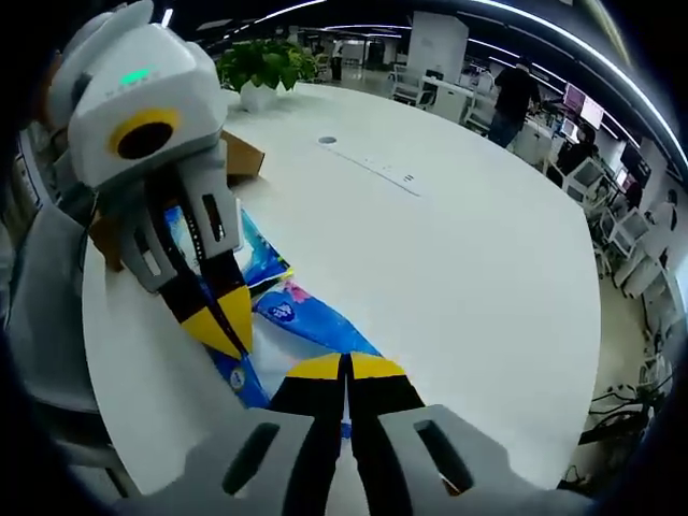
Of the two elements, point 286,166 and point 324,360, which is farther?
point 286,166

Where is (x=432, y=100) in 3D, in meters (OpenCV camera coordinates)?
(1.253, -2.190, 2.504)

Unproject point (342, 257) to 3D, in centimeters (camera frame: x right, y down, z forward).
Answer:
(-0.3, 0.4, 25.7)

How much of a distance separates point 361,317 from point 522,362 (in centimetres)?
19.9

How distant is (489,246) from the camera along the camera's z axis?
0.284 meters

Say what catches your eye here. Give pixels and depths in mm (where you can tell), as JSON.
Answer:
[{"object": "table", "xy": [462, 269], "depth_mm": 255}, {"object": "power strip", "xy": [377, 170], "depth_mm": 387}, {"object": "blue pack", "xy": [311, 317], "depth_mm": 154}, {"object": "potted plant", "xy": [263, 65]}, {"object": "brown cardboard shoe box", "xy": [245, 157], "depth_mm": 298}]

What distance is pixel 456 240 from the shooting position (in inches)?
11.29

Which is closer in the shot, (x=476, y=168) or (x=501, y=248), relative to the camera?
(x=501, y=248)

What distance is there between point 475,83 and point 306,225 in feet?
18.168

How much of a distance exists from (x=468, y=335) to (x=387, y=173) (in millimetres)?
298

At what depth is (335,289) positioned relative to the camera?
22.9 centimetres

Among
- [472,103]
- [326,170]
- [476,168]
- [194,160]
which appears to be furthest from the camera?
[472,103]

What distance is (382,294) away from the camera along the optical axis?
0.752 feet

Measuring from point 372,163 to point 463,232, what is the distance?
0.697 feet

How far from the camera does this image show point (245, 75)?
49.3cm

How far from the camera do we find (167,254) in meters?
0.091

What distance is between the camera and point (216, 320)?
0.109 meters

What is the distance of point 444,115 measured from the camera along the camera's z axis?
91.22 inches
